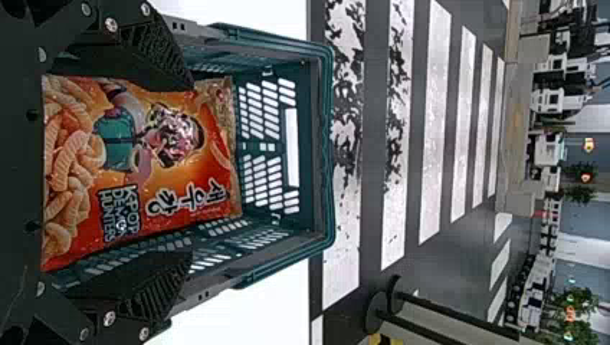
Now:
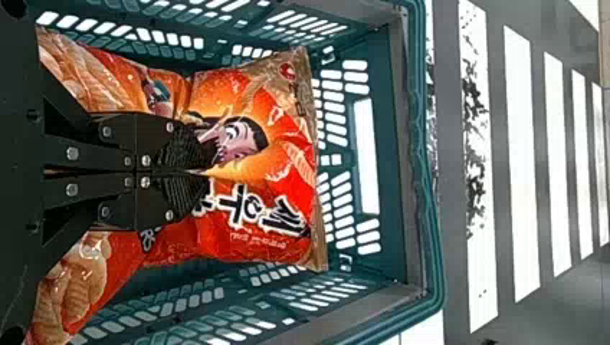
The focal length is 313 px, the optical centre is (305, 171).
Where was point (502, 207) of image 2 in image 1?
[415, 165]
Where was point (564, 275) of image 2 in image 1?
[458, 221]
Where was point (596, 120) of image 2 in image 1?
[497, 90]
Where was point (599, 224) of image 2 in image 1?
[489, 179]
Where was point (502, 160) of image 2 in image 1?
[418, 124]
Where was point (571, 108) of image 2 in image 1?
[479, 79]
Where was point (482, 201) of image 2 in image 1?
[399, 160]
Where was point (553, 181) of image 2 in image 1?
[458, 143]
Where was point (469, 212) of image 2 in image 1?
[387, 169]
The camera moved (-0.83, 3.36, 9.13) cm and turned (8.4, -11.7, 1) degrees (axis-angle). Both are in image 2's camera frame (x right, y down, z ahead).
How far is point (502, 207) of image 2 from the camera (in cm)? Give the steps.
Match in image 1: (415, 165)
Lens distortion: small
Corrected for the turn = (415, 165) rotated by (-8.4, 11.7, -1) degrees = (495, 210)
Disparity in x = 495 − 502 = -7 px, too small to triangulate
Depth ≈ 237.5 cm
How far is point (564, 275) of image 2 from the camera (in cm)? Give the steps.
Match in image 1: (458, 221)
Lens distortion: small
Corrected for the turn = (458, 221) rotated by (-8.4, 11.7, -1) degrees = (557, 277)
Disparity in x = 557 − 564 = -7 px, too small to triangulate
Depth ≈ 321.8 cm
